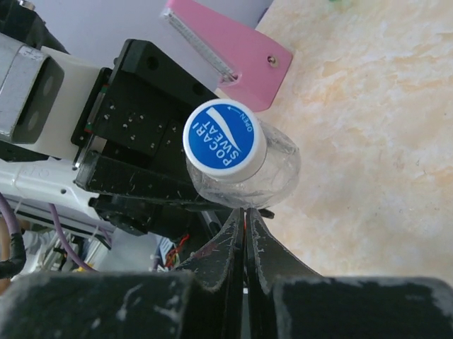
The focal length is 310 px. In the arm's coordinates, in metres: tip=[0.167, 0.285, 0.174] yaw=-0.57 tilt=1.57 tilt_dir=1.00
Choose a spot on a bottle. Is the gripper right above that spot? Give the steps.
Bottle: at (242, 155)
Spot straight below the gripper: (398, 292)
Error right in the image ~ 0.033 m (measured parallel to the ground, though from here the point appears left of the landing spot)
Error up in the image ~ -0.004 m
Image right, in the arm's axes = (cos(yaw), sin(yaw)) = (cos(-0.57), sin(-0.57)) = (0.842, -0.540)
Image up, in the arm's axes = (-sin(yaw), cos(yaw)) = (0.540, 0.842)
Move = error right * image right + error up * image up = 0.033 * (0.842, -0.540) + (-0.004) * (0.540, 0.842) = (0.026, -0.021) m
New position = tip + move = (0.167, 0.285) + (0.026, -0.021) = (0.193, 0.264) m
Distance to move = sqrt(0.026**2 + (-0.021)**2) = 0.033 m
Lined up (within 0.02 m)? 0.033 >= 0.02, so no
